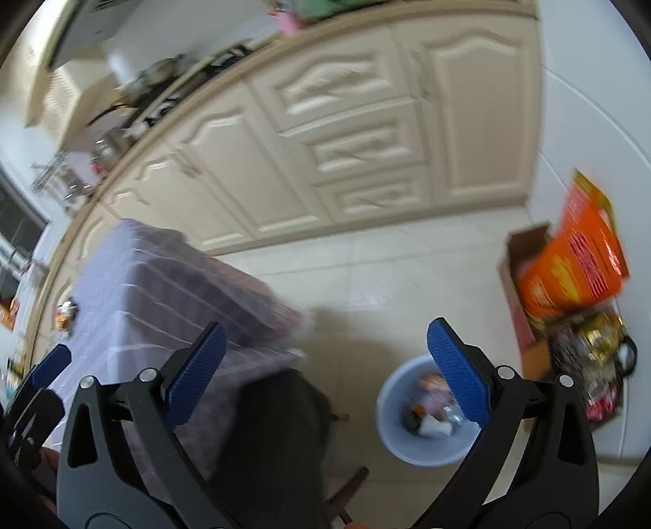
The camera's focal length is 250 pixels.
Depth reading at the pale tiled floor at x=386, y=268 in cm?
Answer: 92
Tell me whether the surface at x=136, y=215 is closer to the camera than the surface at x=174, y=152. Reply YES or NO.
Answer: NO
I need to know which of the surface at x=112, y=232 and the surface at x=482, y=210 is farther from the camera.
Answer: surface at x=482, y=210
